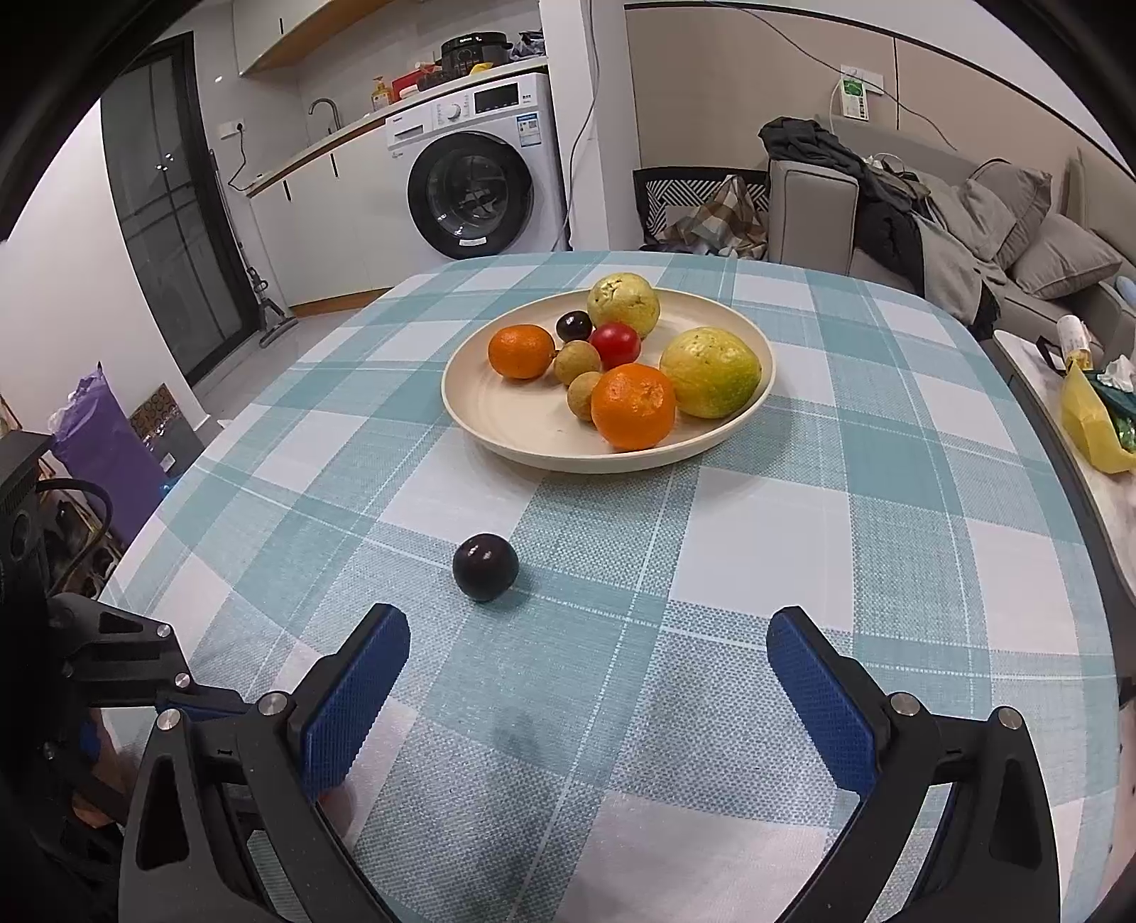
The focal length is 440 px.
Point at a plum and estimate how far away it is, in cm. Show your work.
Position in the image: (485, 566)
Opposite edges: (461, 543), (507, 589)
Apparent span = √((507 − 461)² + (589 − 543)²) = 65 px
Real span ≈ 2.6 cm
Depth = focal length × real span ÷ apparent span = 440 × 2.6 ÷ 65 = 17.6 cm
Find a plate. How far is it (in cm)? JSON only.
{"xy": [526, 434], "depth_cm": 24.0}
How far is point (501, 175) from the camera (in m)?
1.254
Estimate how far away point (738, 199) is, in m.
1.341
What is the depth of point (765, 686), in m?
0.136
